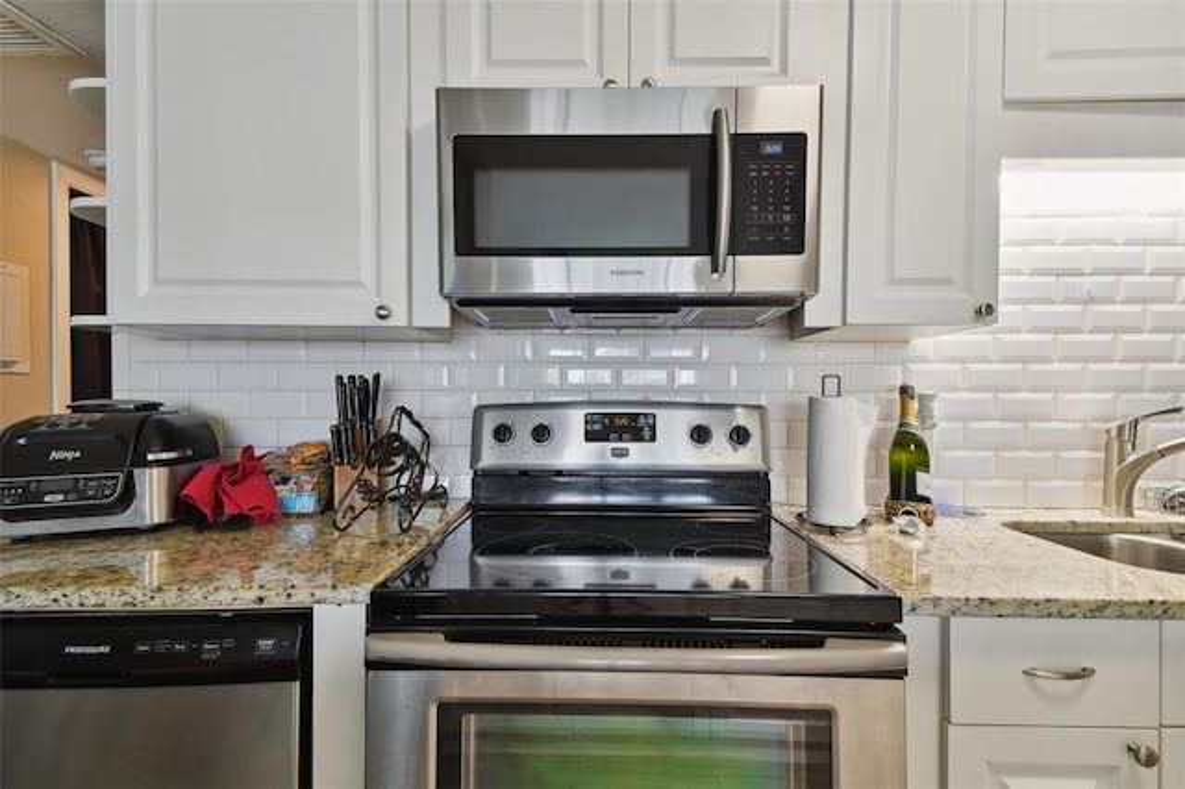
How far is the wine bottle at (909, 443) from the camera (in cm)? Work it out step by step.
Endpoints: (909, 384), (909, 502)
Actual size ≈ 28.3 cm
Apparent size = 502 − 384 = 118 px
Focal length ≈ 570 px
Distance = focal length × actual size / apparent size = 570 × 28.3 / 118 = 136.7 cm
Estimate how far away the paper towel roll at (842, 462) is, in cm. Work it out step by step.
Endpoints: (843, 396), (837, 528)
Actual size ≈ 28.2 cm
Apparent size = √((843 − 837)² + (528 − 396)²) = 132 px
Distance = focal length × actual size / apparent size = 570 × 28.2 / 132 = 121.8 cm
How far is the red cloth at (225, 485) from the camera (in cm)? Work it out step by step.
Endpoints: (181, 498), (262, 459)
Actual size ≈ 19.9 cm
Apparent size = √((262 − 181)² + (498 − 459)²) = 90 px
Distance = focal length × actual size / apparent size = 570 × 19.9 / 90 = 126.0 cm
